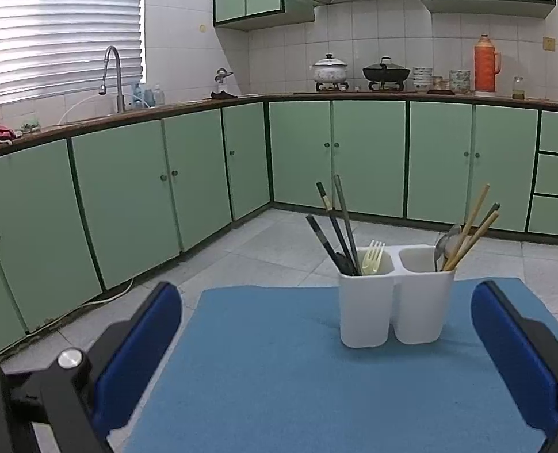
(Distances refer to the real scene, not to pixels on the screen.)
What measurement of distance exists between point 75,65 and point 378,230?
1.971 m

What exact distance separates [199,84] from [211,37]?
1.296 feet

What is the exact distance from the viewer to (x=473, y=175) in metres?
1.652

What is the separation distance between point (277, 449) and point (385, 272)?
0.820 feet

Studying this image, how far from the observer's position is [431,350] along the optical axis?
421mm

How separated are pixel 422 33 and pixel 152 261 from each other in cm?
214.3

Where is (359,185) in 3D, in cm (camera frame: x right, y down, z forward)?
(48.0, -24.0, 205.7)

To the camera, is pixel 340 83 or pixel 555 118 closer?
pixel 555 118

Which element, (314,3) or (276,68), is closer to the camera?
(314,3)

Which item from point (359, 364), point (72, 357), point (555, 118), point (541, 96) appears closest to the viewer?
point (72, 357)

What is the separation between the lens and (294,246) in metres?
1.895

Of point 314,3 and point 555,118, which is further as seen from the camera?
point 314,3

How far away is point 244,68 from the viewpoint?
2.714 m

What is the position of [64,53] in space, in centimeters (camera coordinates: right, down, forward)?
(-119.4, -86.5, 147.3)

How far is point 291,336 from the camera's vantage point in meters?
0.488

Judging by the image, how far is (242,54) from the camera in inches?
104.79

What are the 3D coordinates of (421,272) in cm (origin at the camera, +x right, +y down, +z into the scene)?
(16.7, 5.7, 39.1)

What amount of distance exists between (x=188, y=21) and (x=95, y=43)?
2.532ft

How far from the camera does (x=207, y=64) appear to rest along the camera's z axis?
7.750ft

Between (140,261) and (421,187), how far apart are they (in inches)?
59.77

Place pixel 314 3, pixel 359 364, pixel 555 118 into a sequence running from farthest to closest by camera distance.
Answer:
pixel 314 3 → pixel 555 118 → pixel 359 364

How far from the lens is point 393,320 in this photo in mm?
443

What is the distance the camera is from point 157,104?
2.025 m
